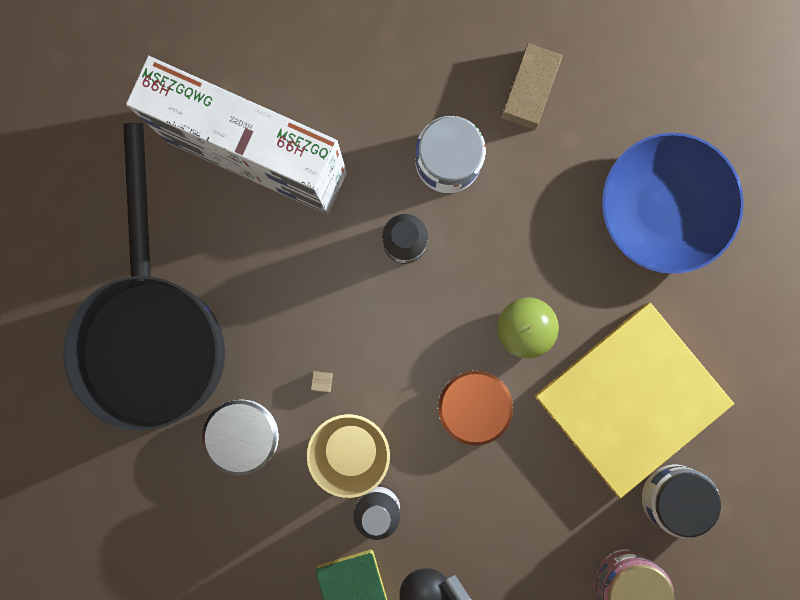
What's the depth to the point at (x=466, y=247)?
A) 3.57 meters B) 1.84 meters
B) 1.84 meters
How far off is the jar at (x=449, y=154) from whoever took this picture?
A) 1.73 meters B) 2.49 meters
A) 1.73 meters
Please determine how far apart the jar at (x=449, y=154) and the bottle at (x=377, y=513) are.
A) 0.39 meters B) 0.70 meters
A) 0.39 meters
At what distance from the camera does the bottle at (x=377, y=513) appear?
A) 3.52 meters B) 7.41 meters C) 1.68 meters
C) 1.68 meters
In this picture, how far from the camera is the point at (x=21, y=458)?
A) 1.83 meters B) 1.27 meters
A) 1.83 meters
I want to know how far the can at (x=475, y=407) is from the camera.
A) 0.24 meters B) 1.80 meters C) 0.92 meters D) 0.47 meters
B) 1.80 meters
